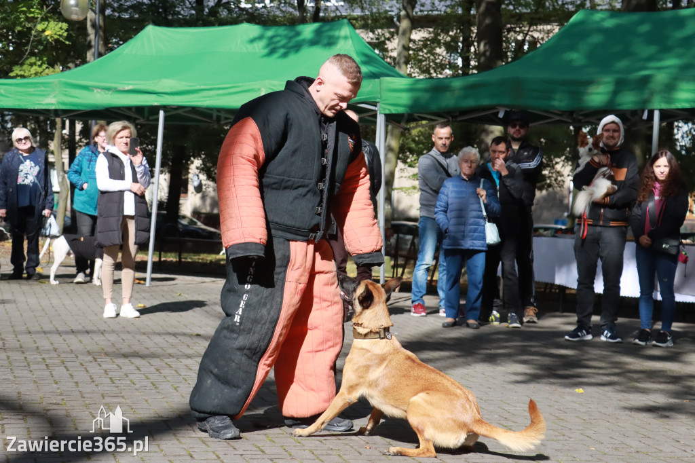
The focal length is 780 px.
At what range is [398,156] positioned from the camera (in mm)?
32031

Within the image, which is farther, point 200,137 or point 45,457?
point 200,137

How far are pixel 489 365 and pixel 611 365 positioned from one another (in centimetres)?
119

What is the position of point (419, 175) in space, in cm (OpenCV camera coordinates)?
(92, -71, 991)

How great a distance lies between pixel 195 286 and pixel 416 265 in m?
4.06

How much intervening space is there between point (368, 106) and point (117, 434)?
25.3 ft

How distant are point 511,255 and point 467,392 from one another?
494 centimetres

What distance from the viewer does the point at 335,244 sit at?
659 centimetres

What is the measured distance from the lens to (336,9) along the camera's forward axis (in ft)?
93.2

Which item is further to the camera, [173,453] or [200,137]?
[200,137]

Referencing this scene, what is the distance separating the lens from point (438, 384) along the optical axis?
4137 millimetres

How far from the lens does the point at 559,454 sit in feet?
14.4

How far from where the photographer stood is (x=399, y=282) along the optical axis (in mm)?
4555

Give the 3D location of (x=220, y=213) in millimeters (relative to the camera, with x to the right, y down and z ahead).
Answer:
(-662, -94, 4074)

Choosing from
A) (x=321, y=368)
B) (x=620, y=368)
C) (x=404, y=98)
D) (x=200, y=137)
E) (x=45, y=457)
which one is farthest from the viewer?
(x=200, y=137)

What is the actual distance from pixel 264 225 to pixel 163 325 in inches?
181

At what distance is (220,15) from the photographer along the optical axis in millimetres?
25953

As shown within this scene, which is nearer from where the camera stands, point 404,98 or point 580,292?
point 580,292

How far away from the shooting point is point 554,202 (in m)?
46.0

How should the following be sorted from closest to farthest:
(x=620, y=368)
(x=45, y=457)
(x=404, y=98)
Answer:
1. (x=45, y=457)
2. (x=620, y=368)
3. (x=404, y=98)

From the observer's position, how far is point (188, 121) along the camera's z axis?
15812 mm

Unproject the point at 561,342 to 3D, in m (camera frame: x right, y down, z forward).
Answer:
(2.29, 1.19, 8.32)

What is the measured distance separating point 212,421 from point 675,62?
7.90 meters
